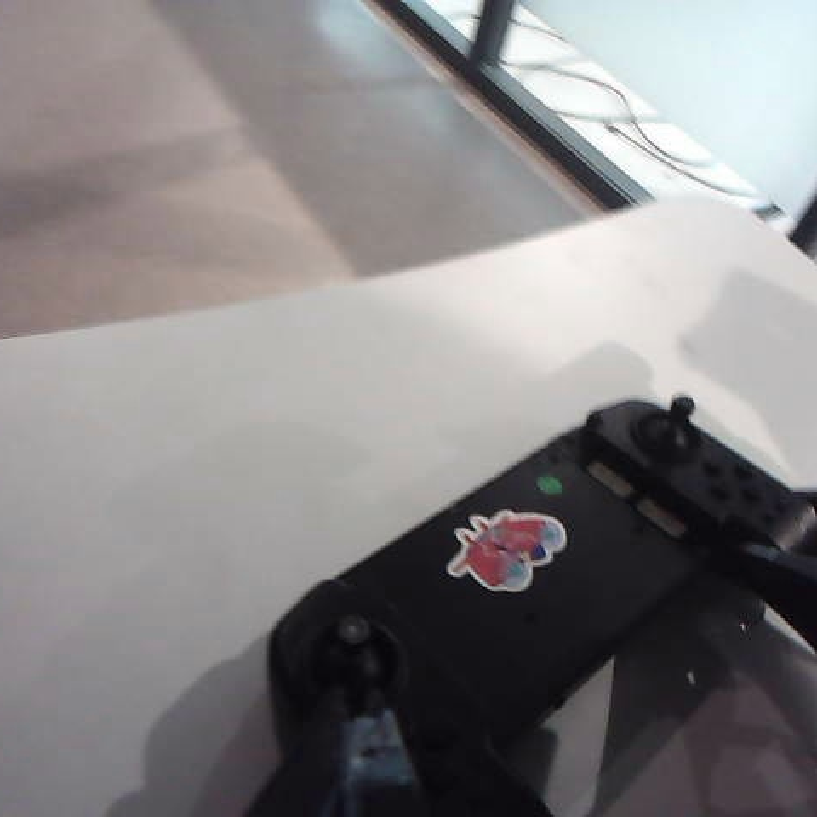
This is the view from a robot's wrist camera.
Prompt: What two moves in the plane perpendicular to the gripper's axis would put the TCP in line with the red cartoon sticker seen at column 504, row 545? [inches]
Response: right: 1.4; down: 4.1

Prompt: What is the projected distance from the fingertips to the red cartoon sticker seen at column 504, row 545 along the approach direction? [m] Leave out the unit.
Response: 0.163

